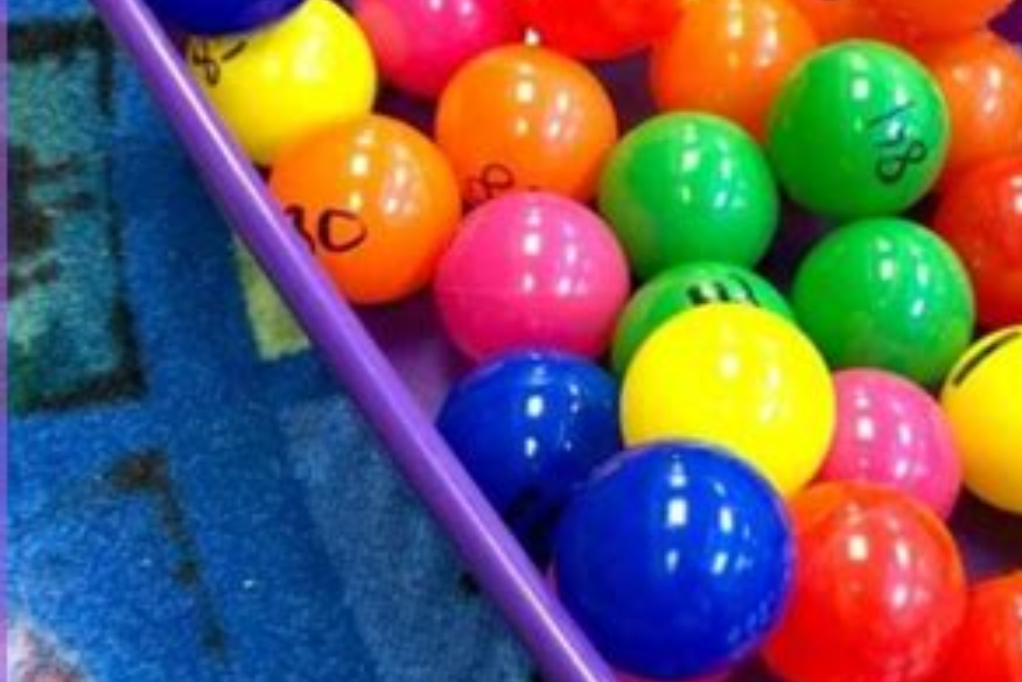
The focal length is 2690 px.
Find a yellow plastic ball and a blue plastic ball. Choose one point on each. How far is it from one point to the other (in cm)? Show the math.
Yellow plastic ball: at (733, 389), depth ≈ 70.1 cm
Blue plastic ball: at (673, 561), depth ≈ 64.5 cm
Difference in the image plane ≈ 4.2 cm
Depth difference = 70.1 − 64.5 = 5.6 cm
Straight-line distance = √(difference in the image plane² + depth difference²) = √(4.2² + 5.6²) = 7.0 cm
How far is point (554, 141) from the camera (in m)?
0.80
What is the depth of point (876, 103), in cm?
77.5
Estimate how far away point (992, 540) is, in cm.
80.1
